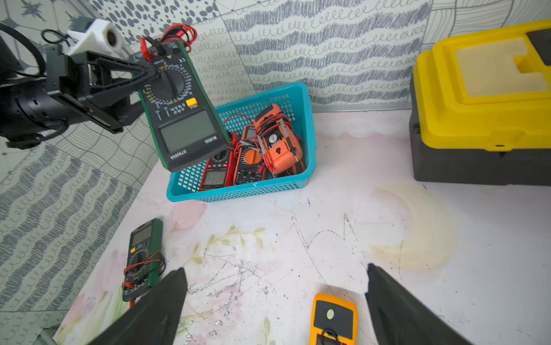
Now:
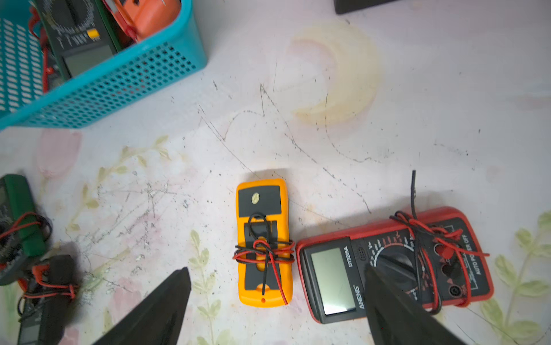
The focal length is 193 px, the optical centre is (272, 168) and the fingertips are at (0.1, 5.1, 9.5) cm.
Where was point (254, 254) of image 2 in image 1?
out of view
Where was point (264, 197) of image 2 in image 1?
[338, 316]
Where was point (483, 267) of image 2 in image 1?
out of view
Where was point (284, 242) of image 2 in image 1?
out of view
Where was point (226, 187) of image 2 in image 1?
[302, 289]
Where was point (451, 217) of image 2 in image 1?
out of view
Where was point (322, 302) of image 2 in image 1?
out of view
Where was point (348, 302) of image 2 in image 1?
out of view
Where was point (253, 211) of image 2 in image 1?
[326, 326]
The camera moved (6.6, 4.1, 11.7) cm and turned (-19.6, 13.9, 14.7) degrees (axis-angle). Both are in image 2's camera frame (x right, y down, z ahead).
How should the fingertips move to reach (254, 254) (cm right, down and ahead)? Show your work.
Match in image 1: out of view, so can't triangulate
Depth: about 23.4 cm
Right of the camera: about -2.2 cm
Down from the camera: about 9.7 cm
From the fingertips = (right, down, depth) - fingertips = (-2.2, 9.7, 23.4) - (0.1, 5.1, 9.5) = (-2.3, 4.6, 13.9) cm
If I closed now, would that point be between the fingertips? no
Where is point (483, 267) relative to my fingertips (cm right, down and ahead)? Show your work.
Match in image 1: out of view, so can't triangulate
Depth: about 19.1 cm
Right of the camera: about 20.9 cm
Down from the camera: about 9.1 cm
From the fingertips = (right, down, depth) - fingertips = (20.9, 9.1, 19.1) - (0.1, 5.1, 9.5) = (20.8, 4.0, 9.6) cm
If I closed now, would that point be between the fingertips? no
